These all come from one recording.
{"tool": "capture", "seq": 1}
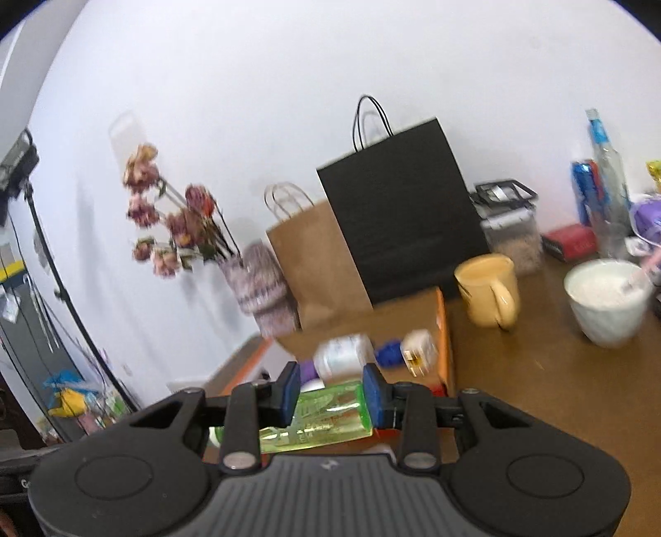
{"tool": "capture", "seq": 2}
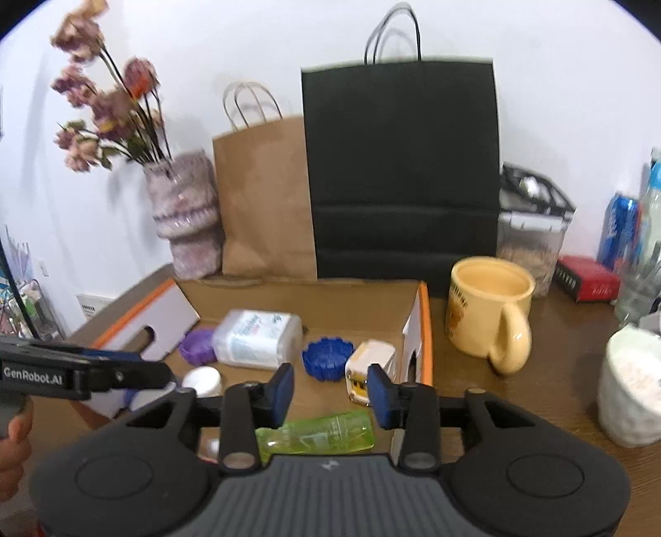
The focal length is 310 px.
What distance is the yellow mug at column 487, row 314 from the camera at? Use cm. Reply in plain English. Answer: From the viewpoint of this photo, the yellow mug at column 487, row 314 is 27.5cm away.
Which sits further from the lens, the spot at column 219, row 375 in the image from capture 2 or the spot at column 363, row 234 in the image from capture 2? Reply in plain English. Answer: For the spot at column 363, row 234 in the image from capture 2 versus the spot at column 219, row 375 in the image from capture 2, the deeper object is the spot at column 363, row 234 in the image from capture 2.
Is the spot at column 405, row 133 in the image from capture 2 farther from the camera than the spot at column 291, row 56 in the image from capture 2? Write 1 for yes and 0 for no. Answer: 0
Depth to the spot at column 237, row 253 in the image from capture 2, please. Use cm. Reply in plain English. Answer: Measured from the camera, the spot at column 237, row 253 in the image from capture 2 is 54.5cm away.
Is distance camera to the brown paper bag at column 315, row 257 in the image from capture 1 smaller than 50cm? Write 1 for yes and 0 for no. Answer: 0
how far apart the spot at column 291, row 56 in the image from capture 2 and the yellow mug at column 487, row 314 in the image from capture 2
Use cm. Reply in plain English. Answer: Taking depth into account, the spot at column 291, row 56 in the image from capture 2 and the yellow mug at column 487, row 314 in the image from capture 2 are 49.3cm apart.
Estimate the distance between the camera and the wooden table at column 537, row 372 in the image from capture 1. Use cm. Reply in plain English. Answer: Relative to the camera, the wooden table at column 537, row 372 in the image from capture 1 sits at a depth of 29.3cm.
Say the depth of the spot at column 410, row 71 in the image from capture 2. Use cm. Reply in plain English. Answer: The camera sees the spot at column 410, row 71 in the image from capture 2 at a depth of 28.9cm.
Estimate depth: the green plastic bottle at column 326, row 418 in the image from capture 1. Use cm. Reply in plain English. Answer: The z-distance from the camera to the green plastic bottle at column 326, row 418 in the image from capture 1 is 12.8cm.
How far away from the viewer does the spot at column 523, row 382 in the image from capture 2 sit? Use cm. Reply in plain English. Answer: The camera sees the spot at column 523, row 382 in the image from capture 2 at a depth of 25.8cm.
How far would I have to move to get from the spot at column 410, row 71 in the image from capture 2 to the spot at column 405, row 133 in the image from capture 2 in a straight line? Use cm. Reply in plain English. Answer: The distance separating the spot at column 410, row 71 in the image from capture 2 and the spot at column 405, row 133 in the image from capture 2 is roughly 8.4cm.
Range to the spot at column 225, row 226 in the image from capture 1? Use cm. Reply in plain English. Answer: The range from the camera to the spot at column 225, row 226 in the image from capture 1 is 79.6cm.
